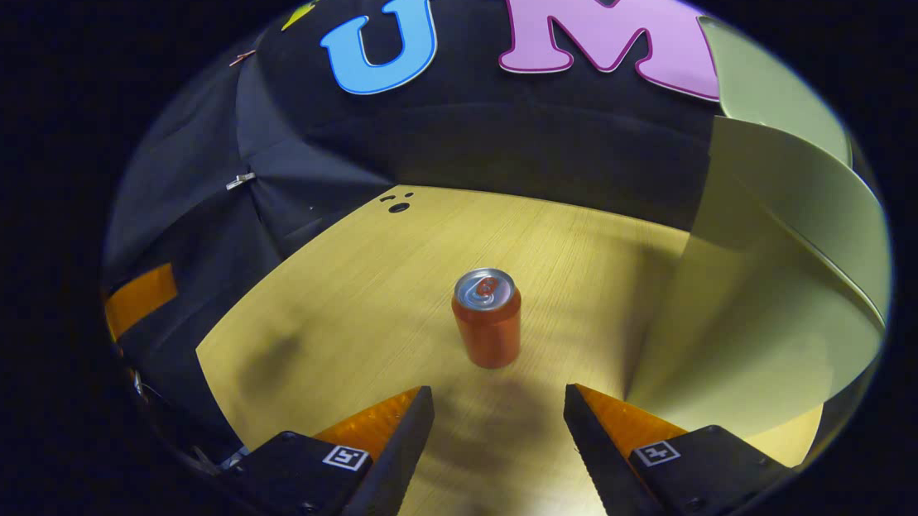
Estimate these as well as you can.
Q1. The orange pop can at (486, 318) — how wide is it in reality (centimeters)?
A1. 6 centimeters.

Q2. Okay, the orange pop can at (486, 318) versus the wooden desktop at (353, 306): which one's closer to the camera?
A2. The orange pop can.

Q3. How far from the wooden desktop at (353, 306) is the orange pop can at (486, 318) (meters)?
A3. 0.27 meters.

